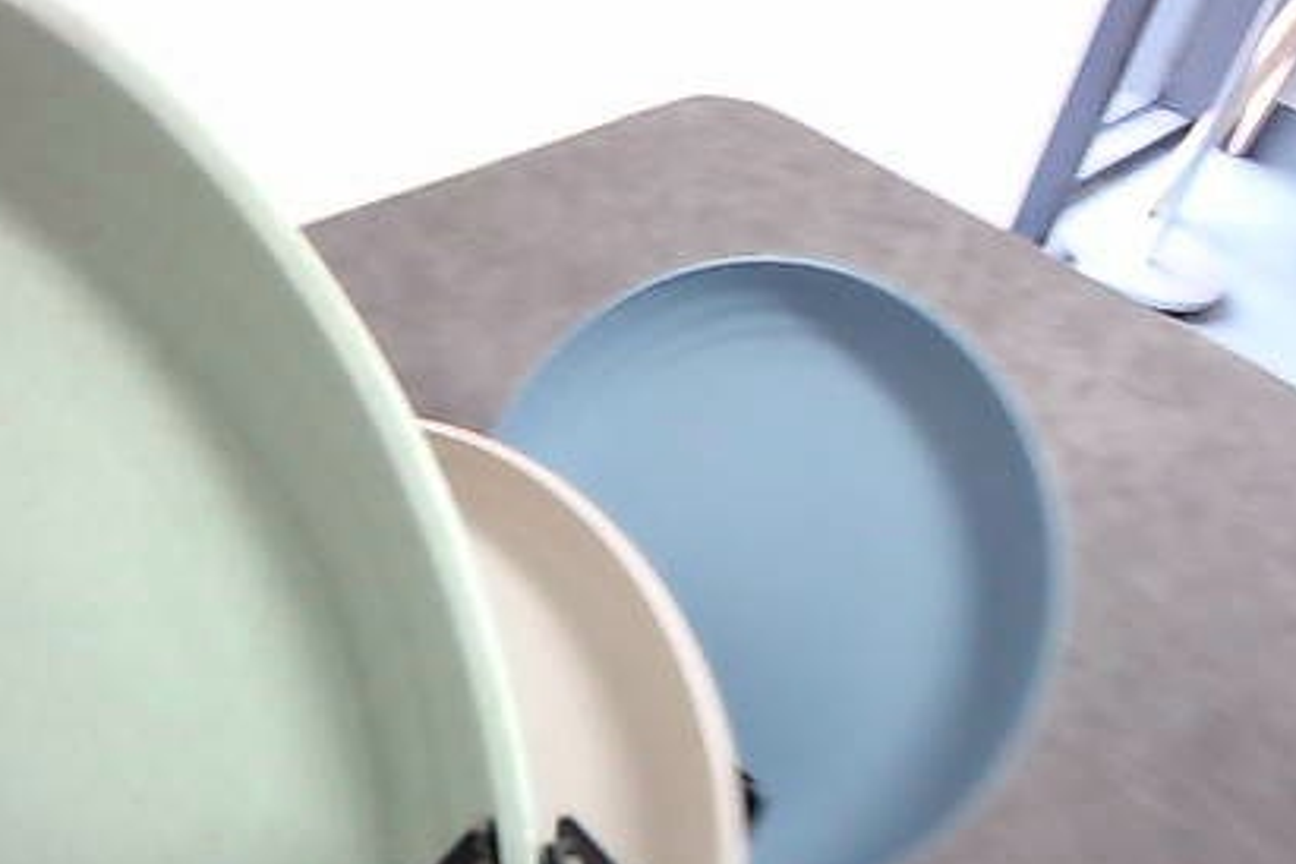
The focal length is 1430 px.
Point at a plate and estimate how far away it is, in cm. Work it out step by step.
Position in the image: (805, 449)
Endpoints: (679, 274), (970, 805)
Size in pixels = √((970 - 679)² + (805 - 274)²) = 606 px
Actual size ≈ 18.4 cm
Distance = focal length × actual size / size in pixels = 1430 × 18.4 / 606 = 43.4 cm
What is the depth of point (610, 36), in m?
0.863
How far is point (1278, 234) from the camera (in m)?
2.652
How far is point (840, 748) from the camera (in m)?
0.440
